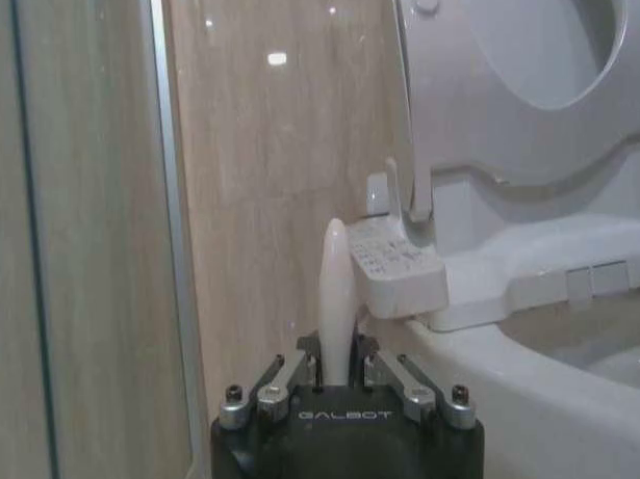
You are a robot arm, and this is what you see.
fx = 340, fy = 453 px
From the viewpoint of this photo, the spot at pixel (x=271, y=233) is 30.6 inches away.
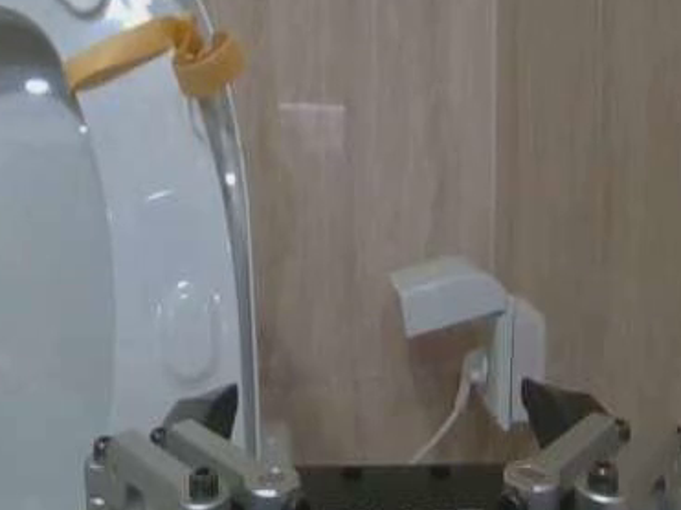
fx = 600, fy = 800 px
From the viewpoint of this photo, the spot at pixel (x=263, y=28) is 27.2 inches away.
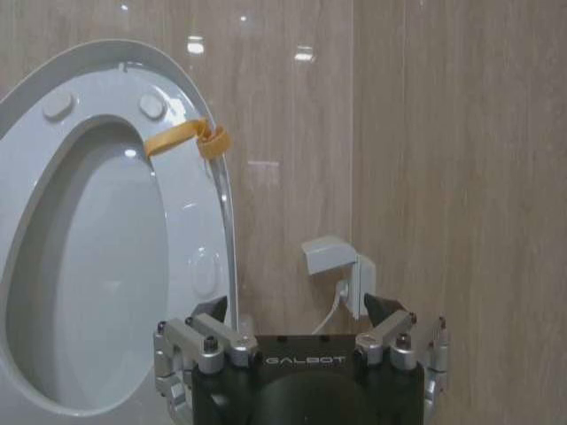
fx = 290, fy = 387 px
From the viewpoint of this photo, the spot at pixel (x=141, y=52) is 17.9 inches away.
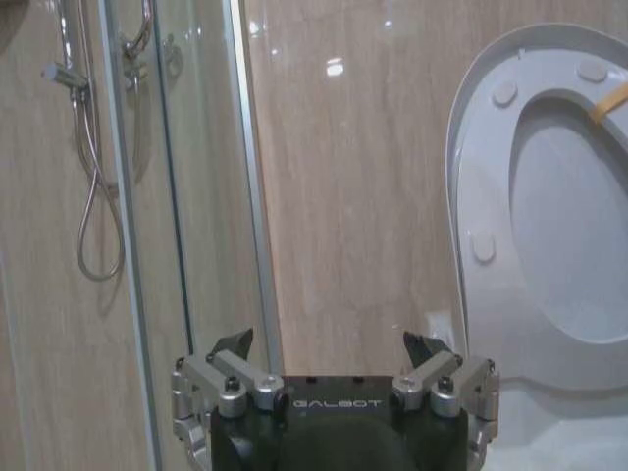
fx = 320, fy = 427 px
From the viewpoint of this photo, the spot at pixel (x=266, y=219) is 36.5 inches away.
